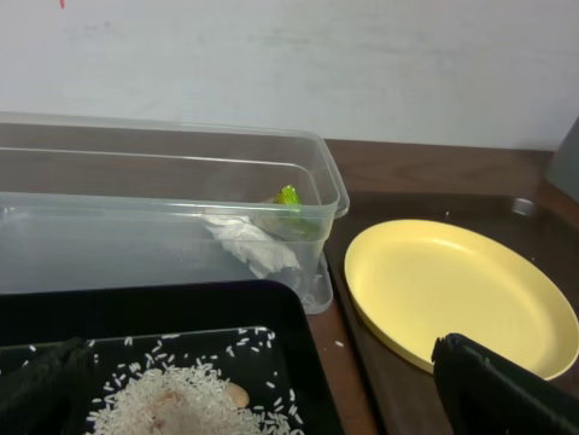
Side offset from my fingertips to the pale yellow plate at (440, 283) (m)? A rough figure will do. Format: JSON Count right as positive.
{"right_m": 0.16}

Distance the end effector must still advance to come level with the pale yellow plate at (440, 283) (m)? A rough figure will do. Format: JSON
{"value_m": 0.22}

